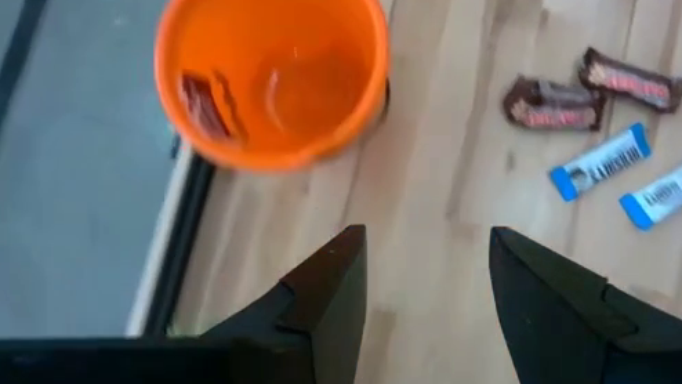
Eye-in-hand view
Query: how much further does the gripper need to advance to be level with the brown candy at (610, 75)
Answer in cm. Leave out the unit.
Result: 31.6
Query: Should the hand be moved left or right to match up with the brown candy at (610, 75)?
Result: right
